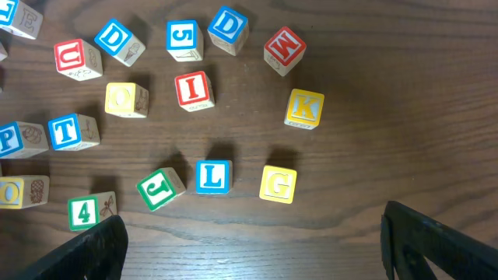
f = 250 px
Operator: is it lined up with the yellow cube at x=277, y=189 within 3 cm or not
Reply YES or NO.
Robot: NO.
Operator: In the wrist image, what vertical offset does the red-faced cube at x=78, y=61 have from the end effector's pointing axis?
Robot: 3.8 cm up.
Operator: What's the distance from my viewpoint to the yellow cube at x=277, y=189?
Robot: 22.8 cm.
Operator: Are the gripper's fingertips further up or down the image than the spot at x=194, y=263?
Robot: Up.
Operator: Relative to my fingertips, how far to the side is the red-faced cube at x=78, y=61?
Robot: 16.9 cm to the left.
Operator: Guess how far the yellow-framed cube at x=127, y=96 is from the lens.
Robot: 24.5 cm.
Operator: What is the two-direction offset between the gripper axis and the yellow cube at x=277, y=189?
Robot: 2.7 cm to the right; 6.5 cm down.
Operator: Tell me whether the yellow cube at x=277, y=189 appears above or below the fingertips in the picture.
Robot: Above.
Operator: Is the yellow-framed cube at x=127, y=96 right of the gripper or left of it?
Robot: Left.
